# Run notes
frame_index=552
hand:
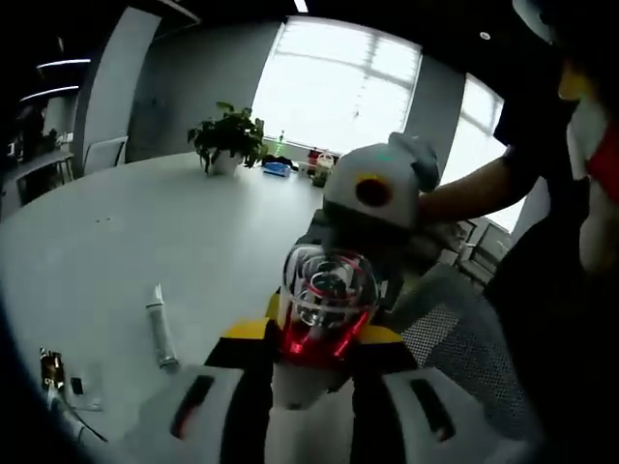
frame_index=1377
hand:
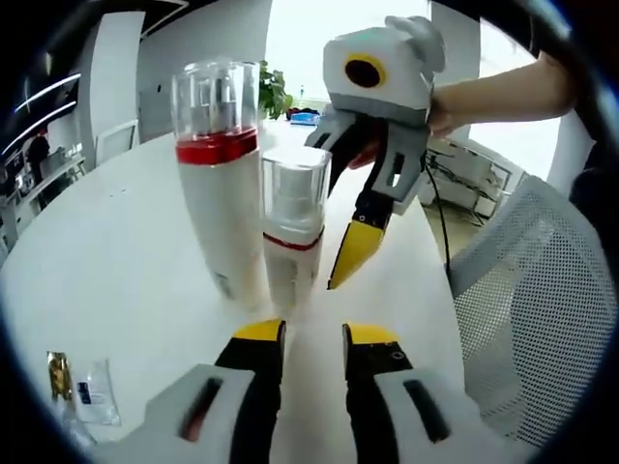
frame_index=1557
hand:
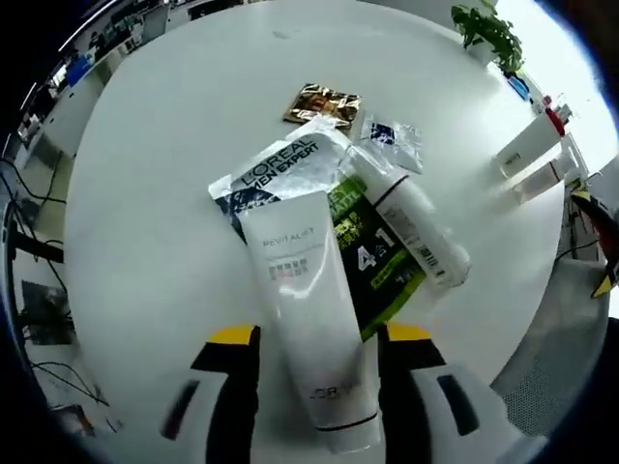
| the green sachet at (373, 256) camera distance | 13.7 cm |
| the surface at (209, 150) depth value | 15.7 cm |
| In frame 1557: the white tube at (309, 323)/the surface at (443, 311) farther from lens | the surface at (443, 311) |
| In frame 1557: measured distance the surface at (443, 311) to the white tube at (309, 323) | 11.2 cm |
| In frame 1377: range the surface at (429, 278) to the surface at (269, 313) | 16.8 cm |
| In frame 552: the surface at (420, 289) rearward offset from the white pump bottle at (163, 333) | 8.0 cm |
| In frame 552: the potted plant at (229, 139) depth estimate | 75.1 cm |
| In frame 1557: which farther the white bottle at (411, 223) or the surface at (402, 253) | the surface at (402, 253) |
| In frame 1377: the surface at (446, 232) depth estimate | 169.8 cm |
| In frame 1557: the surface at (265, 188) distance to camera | 14.5 cm |
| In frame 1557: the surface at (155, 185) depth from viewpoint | 14.5 cm |
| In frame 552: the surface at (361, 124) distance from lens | 207.5 cm |
